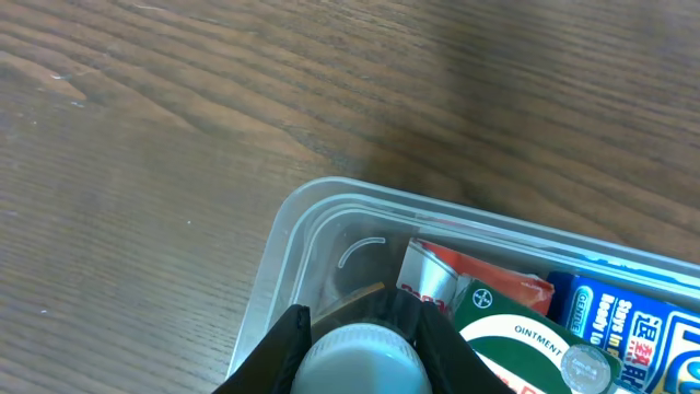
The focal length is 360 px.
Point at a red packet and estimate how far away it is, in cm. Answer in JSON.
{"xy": [498, 282], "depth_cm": 17.0}
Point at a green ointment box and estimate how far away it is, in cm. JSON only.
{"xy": [514, 334], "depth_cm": 14.5}
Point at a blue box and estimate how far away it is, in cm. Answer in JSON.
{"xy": [629, 317], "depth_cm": 16.8}
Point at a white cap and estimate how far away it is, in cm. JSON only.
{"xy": [359, 363], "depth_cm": 7.2}
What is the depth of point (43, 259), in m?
0.214
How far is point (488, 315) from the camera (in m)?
0.151
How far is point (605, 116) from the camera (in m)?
0.214
